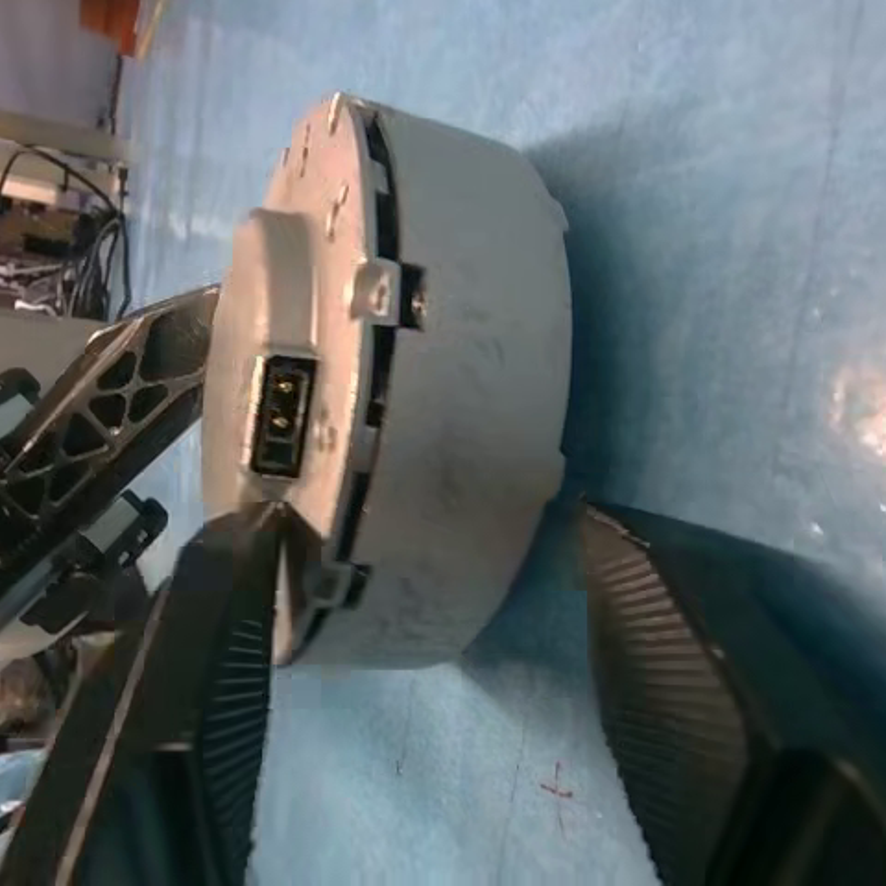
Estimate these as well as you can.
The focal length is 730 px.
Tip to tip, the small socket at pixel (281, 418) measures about 0.6 in.
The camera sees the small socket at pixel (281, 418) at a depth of 3.9 in.
